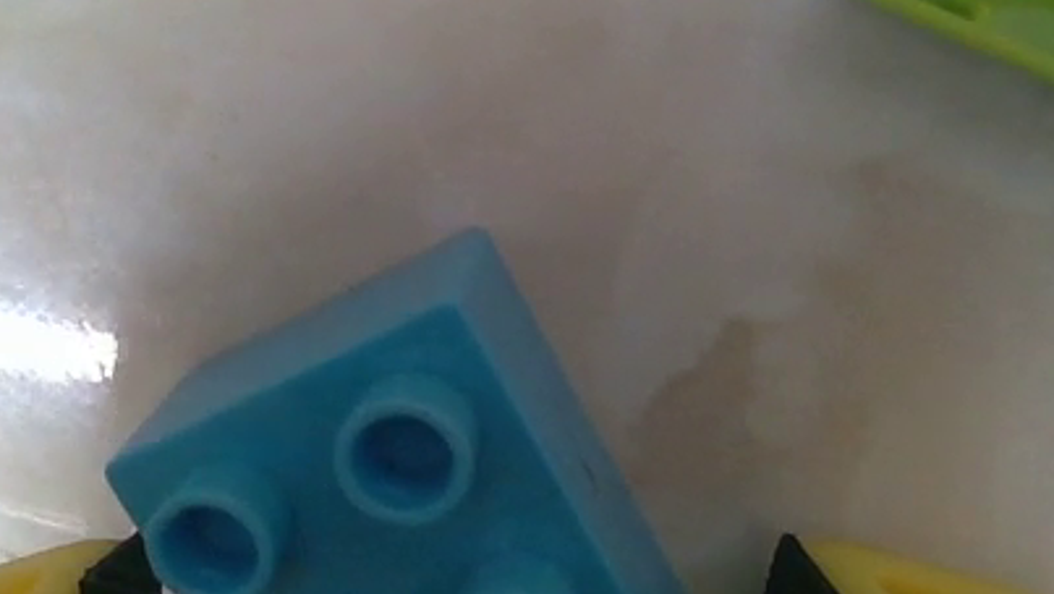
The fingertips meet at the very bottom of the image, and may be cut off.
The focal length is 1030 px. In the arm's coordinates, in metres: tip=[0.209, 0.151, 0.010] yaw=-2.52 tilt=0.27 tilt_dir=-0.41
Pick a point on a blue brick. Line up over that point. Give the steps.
Blue brick: at (385, 506)
Going straight down, the gripper lands at: (459, 591)
Gap right in the picture ≈ -0.002 m
Gap up in the picture ≈ 0.020 m
Picture right, in the arm's axes = (cos(yaw), sin(yaw)) = (cos(-2.52), sin(-2.52)) = (-0.813, -0.582)
Picture up, in the arm's axes = (-sin(yaw), cos(yaw)) = (0.582, -0.813)
Move = gap right × picture right + gap up × picture up = -0.002 × (-0.813, -0.582) + 0.020 × (0.582, -0.813) = (0.013, -0.015) m
New position = tip + move = (0.209, 0.151) + (0.013, -0.015) = (0.222, 0.136) m
Length of the move = √(0.013² + (-0.015)²) = 0.01985 m
Lined up already (within 0.02 m)? 0.01985 < 0.02, so yes
